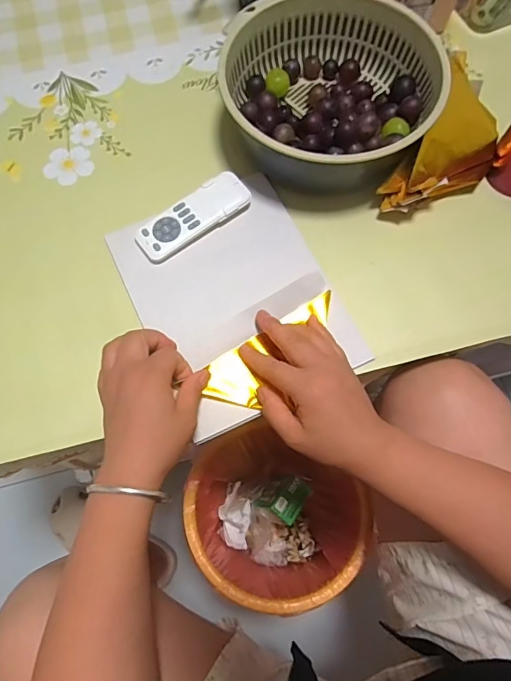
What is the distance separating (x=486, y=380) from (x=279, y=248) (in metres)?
0.24

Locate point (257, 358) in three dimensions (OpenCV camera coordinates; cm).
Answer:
(0.1, 1.7, 40.3)

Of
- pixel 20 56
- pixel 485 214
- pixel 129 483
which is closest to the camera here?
pixel 129 483

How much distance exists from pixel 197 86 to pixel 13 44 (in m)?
0.26

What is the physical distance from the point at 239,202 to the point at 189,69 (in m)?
0.22

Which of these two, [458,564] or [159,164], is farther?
[159,164]

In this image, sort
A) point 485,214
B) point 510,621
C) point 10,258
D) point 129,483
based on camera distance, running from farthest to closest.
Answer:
1. point 485,214
2. point 10,258
3. point 510,621
4. point 129,483

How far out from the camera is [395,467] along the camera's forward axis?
0.36m

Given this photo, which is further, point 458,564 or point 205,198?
point 205,198

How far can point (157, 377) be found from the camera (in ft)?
1.17

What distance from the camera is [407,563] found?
438 mm

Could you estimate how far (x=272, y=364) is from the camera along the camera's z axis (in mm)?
392

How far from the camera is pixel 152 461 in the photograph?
0.34m

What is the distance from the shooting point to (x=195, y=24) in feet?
1.96

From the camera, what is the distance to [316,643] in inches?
30.47

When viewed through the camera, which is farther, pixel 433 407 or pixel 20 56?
pixel 20 56

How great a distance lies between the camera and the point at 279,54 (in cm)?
53.2

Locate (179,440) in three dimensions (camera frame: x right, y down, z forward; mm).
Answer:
(-62, 82, 355)

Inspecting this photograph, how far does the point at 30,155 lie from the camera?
52.2 cm

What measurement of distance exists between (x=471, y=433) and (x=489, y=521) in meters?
0.09

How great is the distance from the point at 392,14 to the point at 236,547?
0.70 meters

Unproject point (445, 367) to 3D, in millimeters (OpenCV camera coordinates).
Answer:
(186, 28, 441)

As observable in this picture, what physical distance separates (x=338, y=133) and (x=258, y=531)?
1.876 feet
